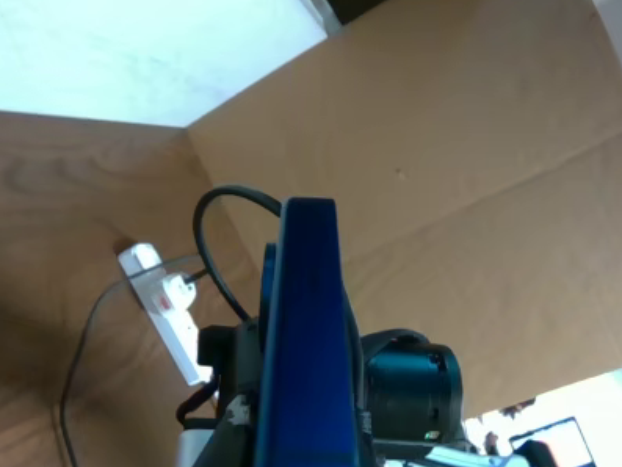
the brown cardboard wall at (475,202) observed depth: 96.2 cm
distance camera to the point at (519,243): 95.5 cm
measured depth of the phone at (304,376): 7.3 cm
foreground pick, the socket at (163,300) vs the point at (58,267): the point at (58,267)
the point at (303,143) range from camera: 101.9 cm
